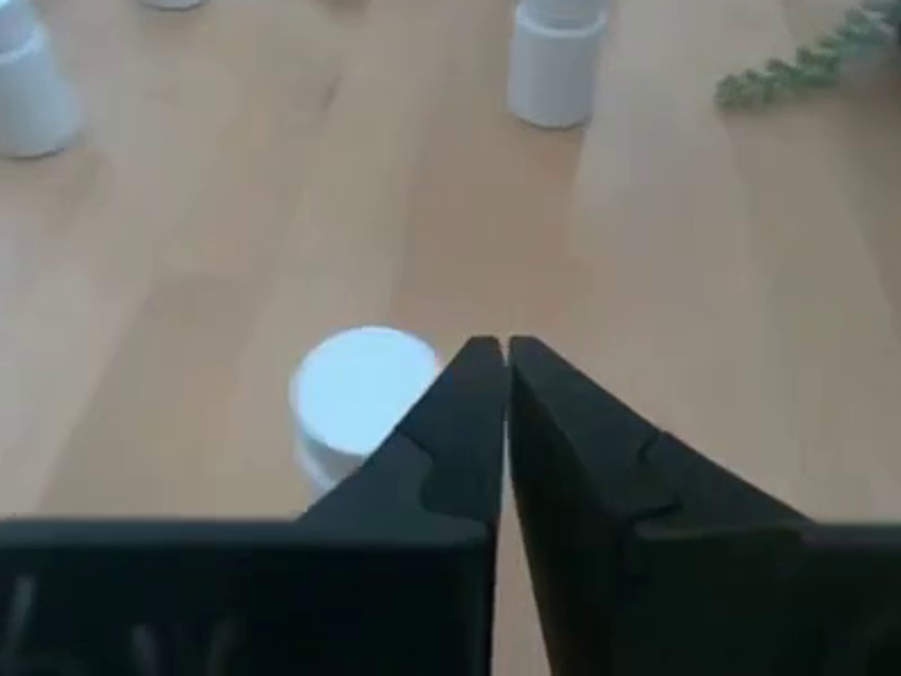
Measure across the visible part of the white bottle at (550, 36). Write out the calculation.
Physical span ≈ 3.7 cm
Edge pixels: (514, 31), (600, 43)
Apparent span = √((600 - 514)² + (43 - 31)²) = 87 px
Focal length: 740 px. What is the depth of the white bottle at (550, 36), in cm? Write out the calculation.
Depth = focal length · physical span / apparent span = 740 · 3.7 / 87 = 31.5 cm
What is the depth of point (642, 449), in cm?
7.1
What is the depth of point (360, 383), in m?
0.172
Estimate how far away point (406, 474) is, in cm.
6.7
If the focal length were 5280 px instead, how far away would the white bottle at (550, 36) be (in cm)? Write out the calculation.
Depth = focal length · physical span / apparent span = 5280 · 3.7 / 87 = 224.6 cm
